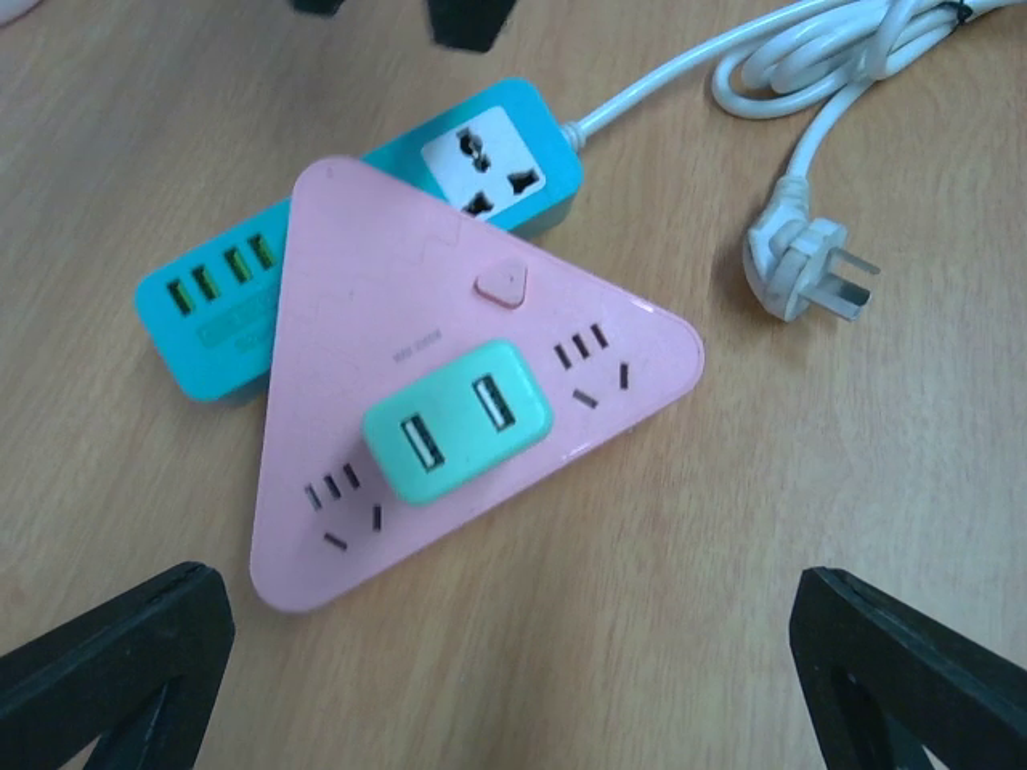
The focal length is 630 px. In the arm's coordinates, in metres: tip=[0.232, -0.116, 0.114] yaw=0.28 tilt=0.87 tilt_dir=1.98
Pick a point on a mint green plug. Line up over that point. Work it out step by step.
Mint green plug: at (478, 409)
Spot straight below the gripper: (565, 629)
Offset right in the picture: about -0.013 m
Offset up in the picture: about 0.043 m
Picture right, in the arm's axes = (cos(yaw), sin(yaw)) = (cos(0.28), sin(0.28)) = (0.961, 0.276)
Picture up, in the arm's axes = (-sin(yaw), cos(yaw)) = (-0.276, 0.961)
Move = offset right * picture right + offset up * picture up = -0.013 * (0.961, 0.276) + 0.043 * (-0.276, 0.961) = (-0.024, 0.038) m
New position = tip + move = (0.232, -0.116) + (-0.024, 0.038) = (0.208, -0.078) m
Distance to move = sqrt((-0.024)^2 + 0.038^2) = 0.045 m
Lined up before the move (within 0.02 m)? 0.045 >= 0.02, so no
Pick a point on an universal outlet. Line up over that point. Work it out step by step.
Universal outlet: at (405, 287)
Spot straight below the gripper: (565, 629)
Offset right in the picture: about -0.041 m
Offset up in the picture: about 0.092 m
Picture right, in the arm's axes = (cos(yaw), sin(yaw)) = (cos(0.28), sin(0.28)) = (0.961, 0.276)
Picture up, in the arm's axes = (-sin(yaw), cos(yaw)) = (-0.276, 0.961)
Move = offset right * picture right + offset up * picture up = -0.041 * (0.961, 0.276) + 0.092 * (-0.276, 0.961) = (-0.065, 0.077) m
New position = tip + move = (0.232, -0.116) + (-0.065, 0.077) = (0.167, -0.039) m
Distance to move = sqrt((-0.065)^2 + 0.077^2) = 0.101 m
Lined up before the move (within 0.02 m)? 0.101 >= 0.02, so no
